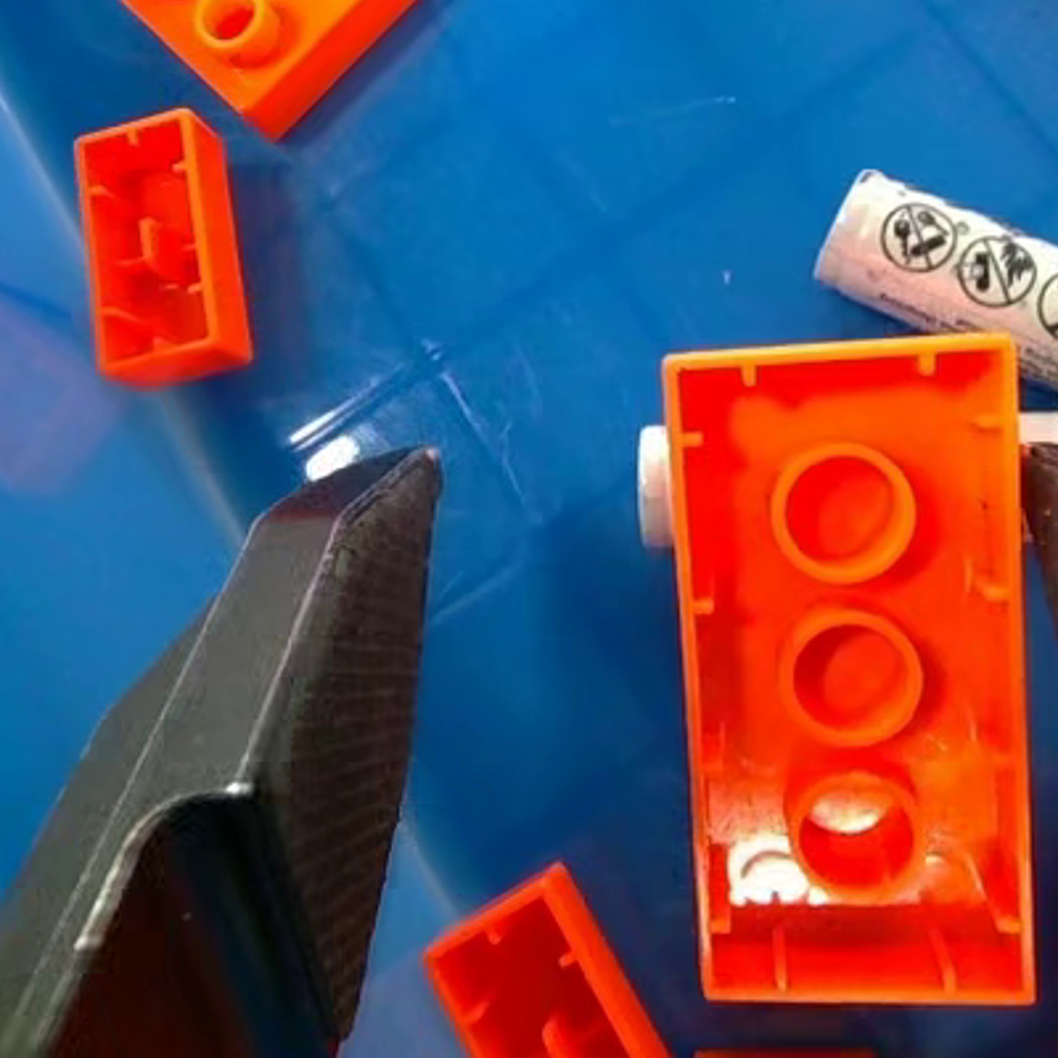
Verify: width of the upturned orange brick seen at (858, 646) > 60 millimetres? nope
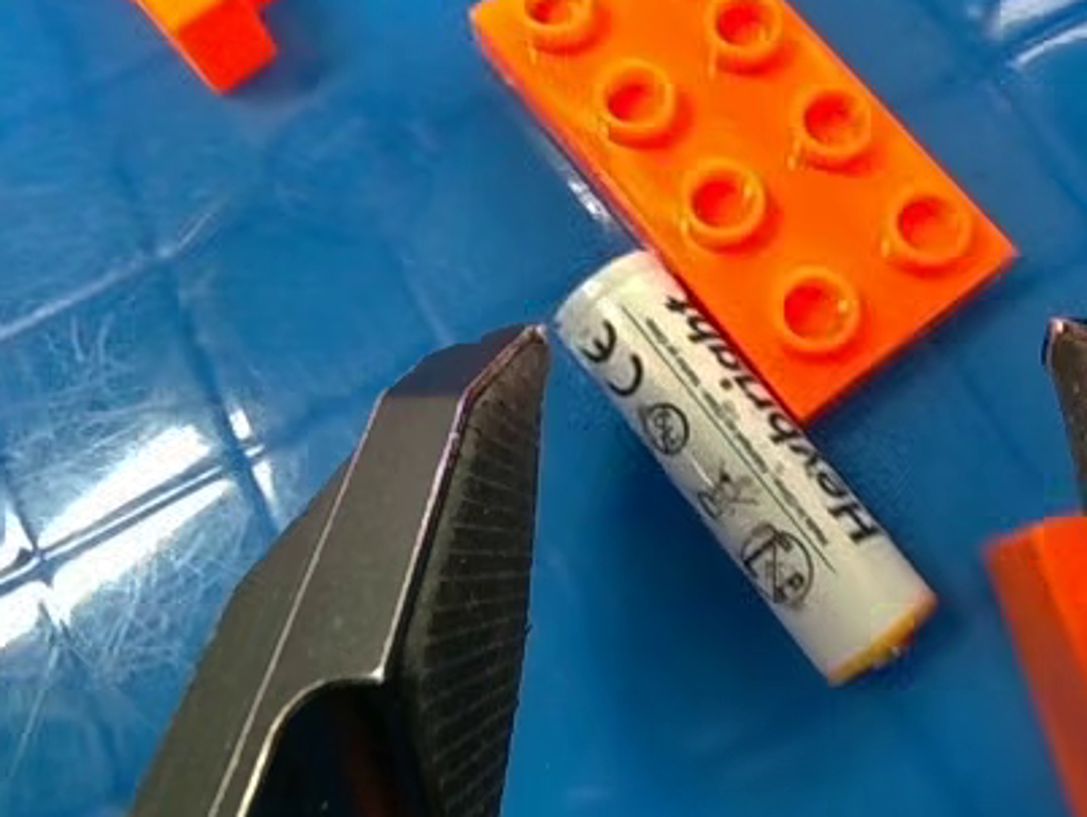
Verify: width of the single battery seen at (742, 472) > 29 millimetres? nope
